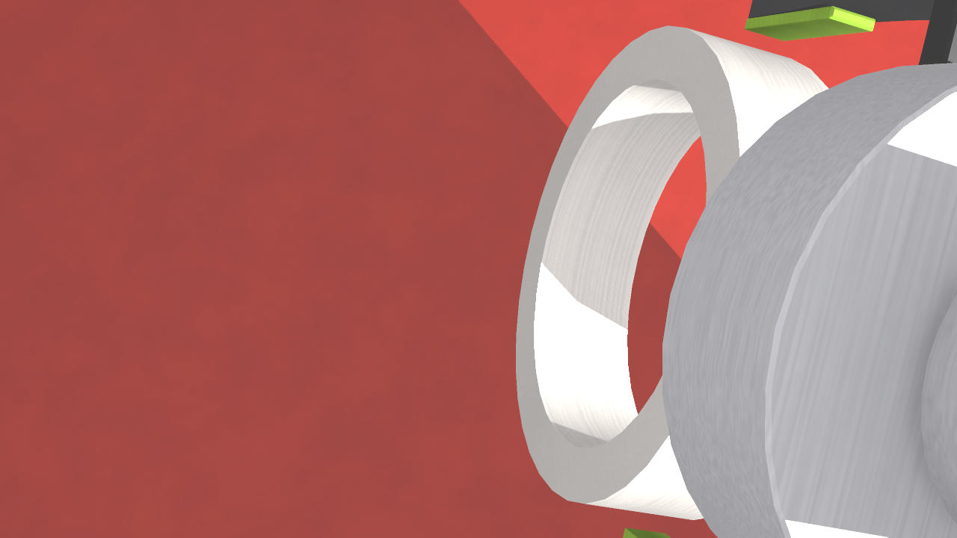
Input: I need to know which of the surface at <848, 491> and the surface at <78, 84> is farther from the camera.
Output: the surface at <78, 84>
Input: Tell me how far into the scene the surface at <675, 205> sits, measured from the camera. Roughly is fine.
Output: approx. 1.16 m
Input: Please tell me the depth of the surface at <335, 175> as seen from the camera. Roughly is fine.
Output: approx. 1.16 m
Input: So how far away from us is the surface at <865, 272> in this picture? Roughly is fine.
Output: approx. 0.14 m
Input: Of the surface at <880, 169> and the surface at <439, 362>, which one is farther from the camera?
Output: the surface at <439, 362>
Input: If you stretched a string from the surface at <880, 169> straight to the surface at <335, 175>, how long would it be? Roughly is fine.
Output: approx. 1.05 m
